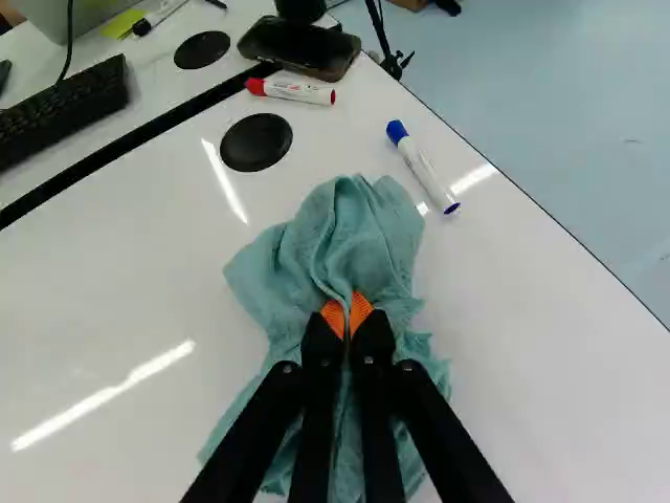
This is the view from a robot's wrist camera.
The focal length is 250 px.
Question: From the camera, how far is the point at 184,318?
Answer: about 232 mm

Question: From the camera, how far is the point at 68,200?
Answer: about 301 mm

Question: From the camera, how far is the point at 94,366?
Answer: about 224 mm

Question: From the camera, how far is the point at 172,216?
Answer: about 275 mm

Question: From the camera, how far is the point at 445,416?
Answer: about 99 mm

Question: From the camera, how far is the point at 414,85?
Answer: about 1377 mm

